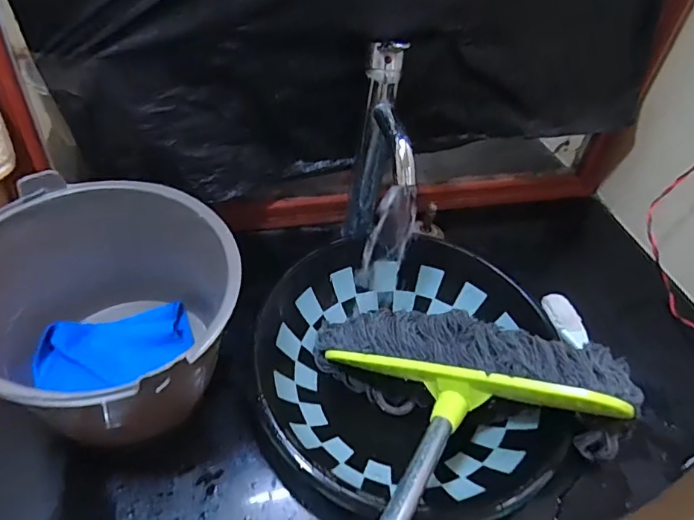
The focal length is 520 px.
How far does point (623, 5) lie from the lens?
69.7 cm

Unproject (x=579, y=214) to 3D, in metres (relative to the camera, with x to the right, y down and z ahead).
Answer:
(0.431, -0.084, 0.951)

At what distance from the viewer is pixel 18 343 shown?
0.57 meters

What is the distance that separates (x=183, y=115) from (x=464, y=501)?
0.56m

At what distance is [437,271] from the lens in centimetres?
79.4

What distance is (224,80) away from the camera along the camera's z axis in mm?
628

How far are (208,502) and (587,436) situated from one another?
434 mm

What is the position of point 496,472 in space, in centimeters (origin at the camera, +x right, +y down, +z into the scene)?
(17.5, 24.9, 60.3)

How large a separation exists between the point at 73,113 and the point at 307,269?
351 millimetres

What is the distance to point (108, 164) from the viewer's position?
2.250 feet

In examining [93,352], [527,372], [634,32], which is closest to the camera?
[527,372]

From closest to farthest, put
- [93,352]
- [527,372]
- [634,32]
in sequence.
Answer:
[527,372] < [93,352] < [634,32]

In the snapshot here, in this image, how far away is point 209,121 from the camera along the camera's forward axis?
657 mm

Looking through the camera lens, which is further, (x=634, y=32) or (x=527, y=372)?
(x=634, y=32)

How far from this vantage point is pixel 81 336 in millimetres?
639

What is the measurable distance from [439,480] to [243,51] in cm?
56.4

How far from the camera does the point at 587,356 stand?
1.845 feet

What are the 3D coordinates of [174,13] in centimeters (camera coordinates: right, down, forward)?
(-18.8, -26.8, 56.9)

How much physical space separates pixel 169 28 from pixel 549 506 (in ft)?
2.21

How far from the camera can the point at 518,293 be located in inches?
28.59

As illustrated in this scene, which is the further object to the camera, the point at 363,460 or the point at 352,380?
the point at 352,380

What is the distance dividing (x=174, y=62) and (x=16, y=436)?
454 millimetres
